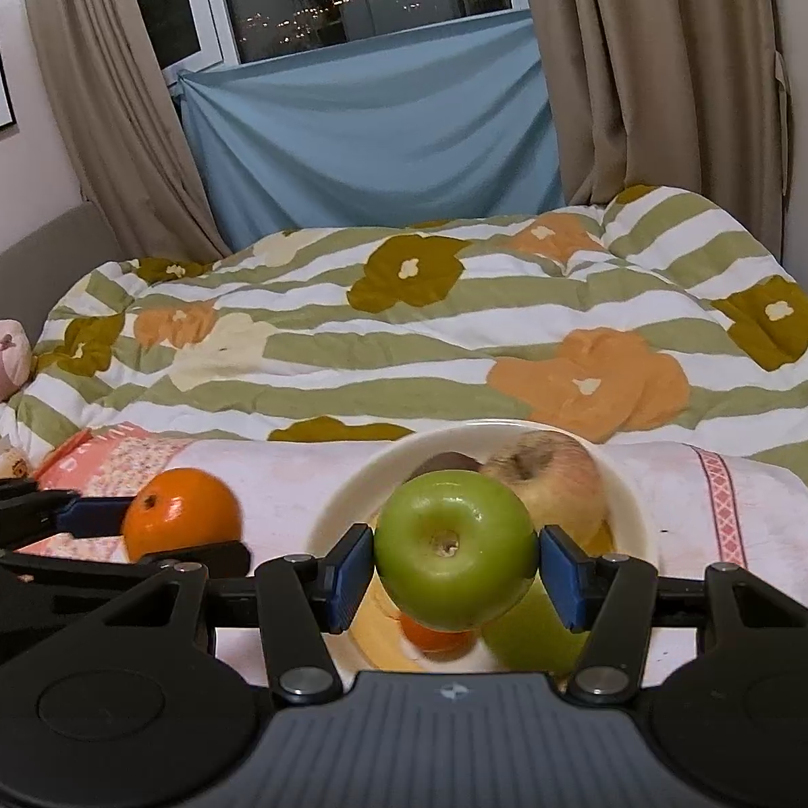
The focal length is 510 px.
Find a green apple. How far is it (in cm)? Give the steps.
Pixel: (453, 537)
Edge pixels: (455, 470), (455, 630)
Size in the image = 630 - 470 = 160 px
Actual size ≈ 4.4 cm
Distance from the camera = focal length × actual size / size in the image = 510 × 4.4 / 160 = 14.0 cm
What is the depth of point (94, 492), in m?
0.411
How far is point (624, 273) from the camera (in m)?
0.805
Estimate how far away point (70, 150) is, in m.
1.183
